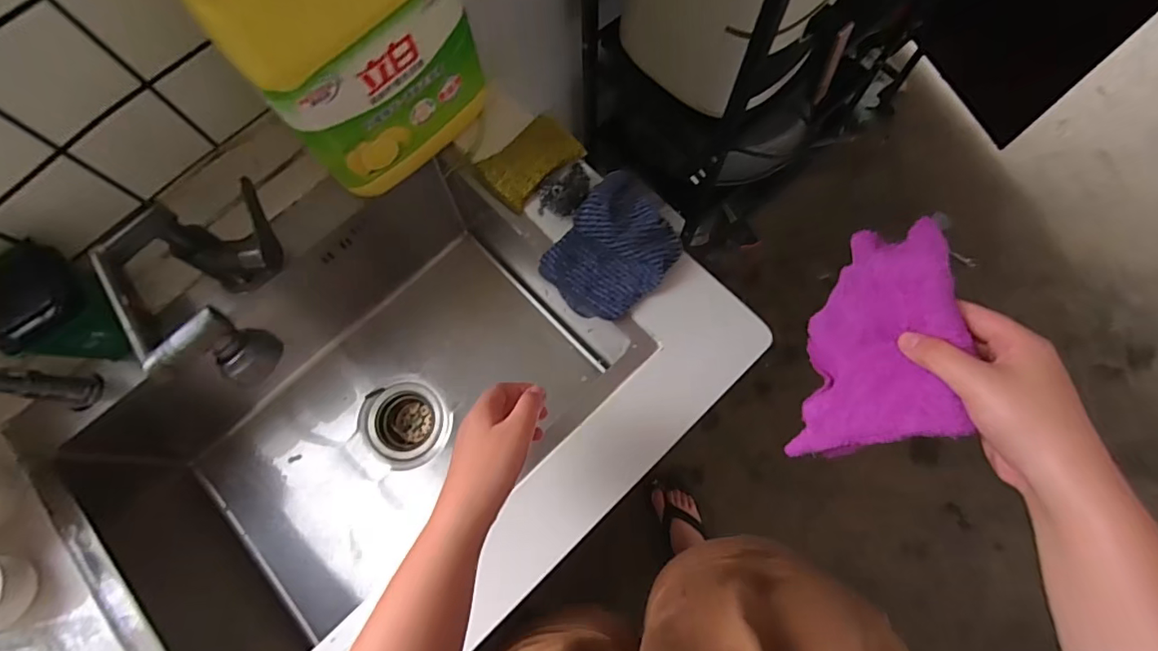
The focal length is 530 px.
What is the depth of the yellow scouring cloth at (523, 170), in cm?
63.9
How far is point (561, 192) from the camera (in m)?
0.588
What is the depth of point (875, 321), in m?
0.390
